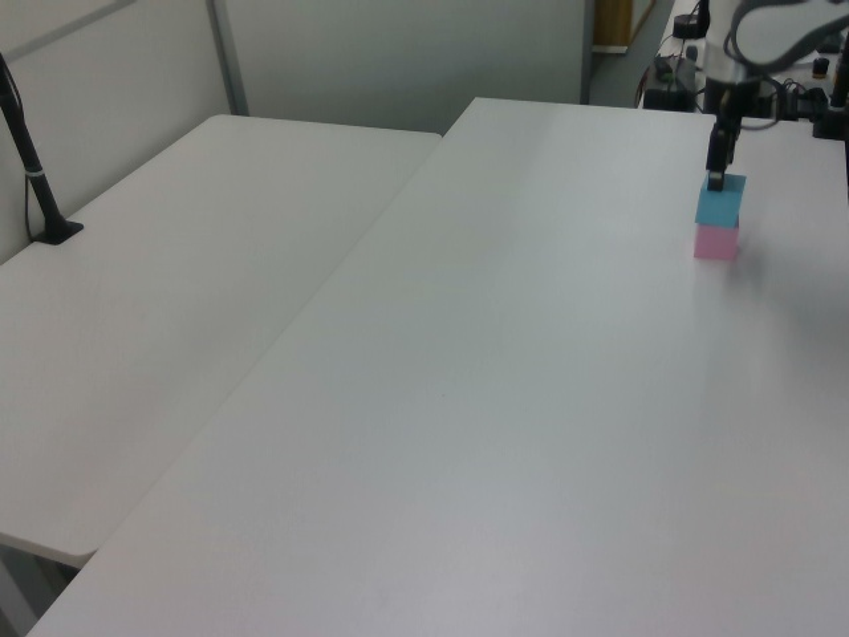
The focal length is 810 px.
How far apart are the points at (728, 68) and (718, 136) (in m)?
0.094
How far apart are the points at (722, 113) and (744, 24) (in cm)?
19.7
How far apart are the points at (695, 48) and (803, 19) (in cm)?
24.1
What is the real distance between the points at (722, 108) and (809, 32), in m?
0.220
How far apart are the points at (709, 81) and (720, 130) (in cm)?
7.2
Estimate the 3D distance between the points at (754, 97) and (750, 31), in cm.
19.4
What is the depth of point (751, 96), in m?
1.149
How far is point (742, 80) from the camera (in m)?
1.137
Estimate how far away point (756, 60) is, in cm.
99.6
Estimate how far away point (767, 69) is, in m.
1.006
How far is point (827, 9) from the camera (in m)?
0.923
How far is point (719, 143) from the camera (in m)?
1.163
